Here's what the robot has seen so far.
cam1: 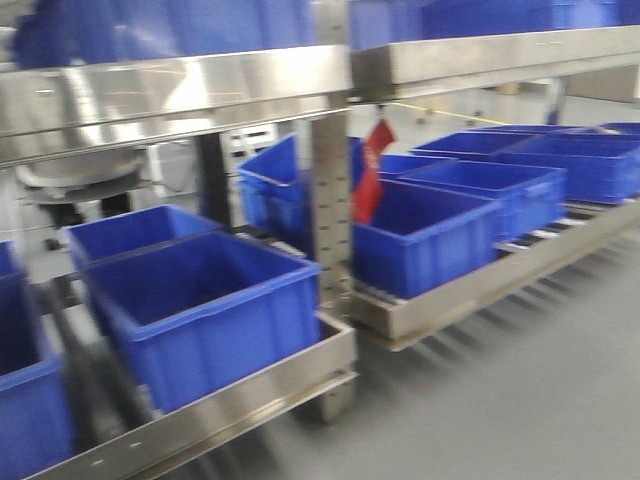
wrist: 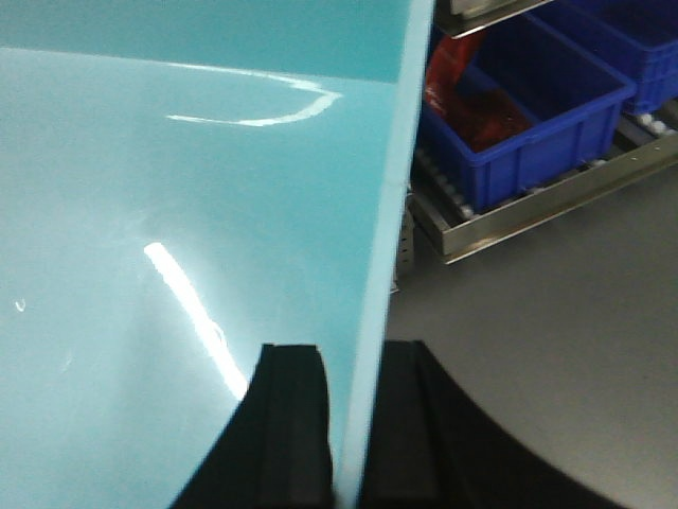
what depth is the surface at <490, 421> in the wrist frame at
about 83 millimetres
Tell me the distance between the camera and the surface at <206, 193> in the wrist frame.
about 214 millimetres
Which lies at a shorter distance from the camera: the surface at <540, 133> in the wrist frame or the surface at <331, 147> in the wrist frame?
the surface at <331, 147> in the wrist frame
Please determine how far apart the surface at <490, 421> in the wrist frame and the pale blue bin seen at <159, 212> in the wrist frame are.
about 166 millimetres
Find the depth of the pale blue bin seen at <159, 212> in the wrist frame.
about 213 millimetres
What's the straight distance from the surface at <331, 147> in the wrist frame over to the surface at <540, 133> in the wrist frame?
about 1017 millimetres
